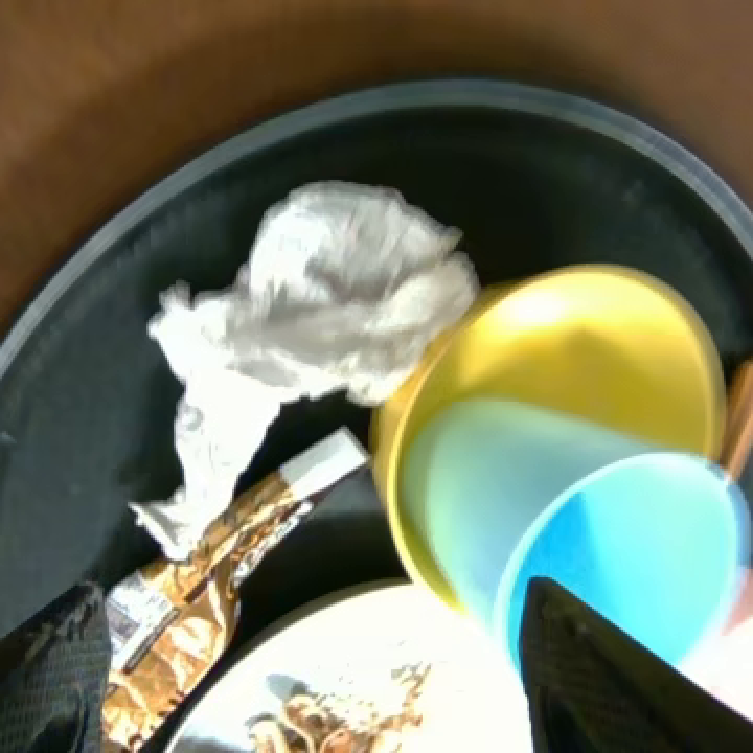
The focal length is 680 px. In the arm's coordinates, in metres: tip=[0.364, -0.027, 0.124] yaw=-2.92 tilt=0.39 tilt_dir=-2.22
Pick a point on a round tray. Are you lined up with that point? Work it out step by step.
Round tray: at (565, 187)
Spot straight below the gripper: (210, 428)
Error right in the picture ≈ 0.134 m
Error up in the picture ≈ 0.070 m
Picture right, in the arm's axes = (cos(yaw), sin(yaw)) = (cos(-2.92), sin(-2.92)) = (-0.976, -0.220)
Picture up, in the arm's axes = (-sin(yaw), cos(yaw)) = (0.220, -0.976)
Move = error right * picture right + error up * picture up = 0.134 * (-0.976, -0.220) + 0.070 * (0.220, -0.976) = (-0.115, -0.098) m
Target = tip + move = (0.364, -0.027) + (-0.115, -0.098) = (0.249, -0.125) m
Length of the move = sqrt((-0.115)^2 + (-0.098)^2) = 0.151 m
Lined up (within 0.02 m)? 0.151 >= 0.02, so no
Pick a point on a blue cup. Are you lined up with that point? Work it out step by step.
Blue cup: at (542, 494)
Spot straight below the gripper: (210, 428)
Error right in the picture ≈ 0.075 m
Error up in the picture ≈ -0.010 m
Picture right, in the arm's axes = (cos(yaw), sin(yaw)) = (cos(-2.92), sin(-2.92)) = (-0.976, -0.220)
Picture up, in the arm's axes = (-sin(yaw), cos(yaw)) = (0.220, -0.976)
Move = error right * picture right + error up * picture up = 0.075 * (-0.976, -0.220) + (-0.010) * (0.220, -0.976) = (-0.075, -0.007) m
Target = tip + move = (0.364, -0.027) + (-0.075, -0.007) = (0.289, -0.034) m
Length of the move = sqrt((-0.075)^2 + (-0.007)^2) = 0.075 m
Lined up (within 0.02 m)? 0.075 >= 0.02, so no
